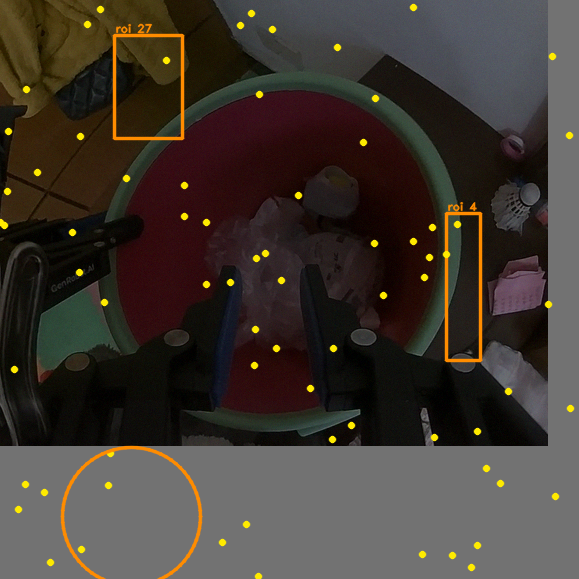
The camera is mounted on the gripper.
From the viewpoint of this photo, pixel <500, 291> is 33.9 cm away.
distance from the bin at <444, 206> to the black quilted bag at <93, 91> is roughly 82.8 cm
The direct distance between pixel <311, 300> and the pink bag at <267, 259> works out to 24.3 cm.
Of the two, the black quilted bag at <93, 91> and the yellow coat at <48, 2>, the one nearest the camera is the yellow coat.
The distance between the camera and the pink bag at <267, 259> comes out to 34.6 cm.
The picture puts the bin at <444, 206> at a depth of 18.6 cm.
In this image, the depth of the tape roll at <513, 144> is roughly 37.2 cm.
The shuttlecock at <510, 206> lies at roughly 34.5 cm from the camera.
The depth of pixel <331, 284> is 31.1 cm.
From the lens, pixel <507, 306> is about 34.1 cm away.
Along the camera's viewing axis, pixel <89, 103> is 71.5 cm out.
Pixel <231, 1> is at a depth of 77.2 cm.
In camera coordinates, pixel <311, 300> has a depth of 10.4 cm.
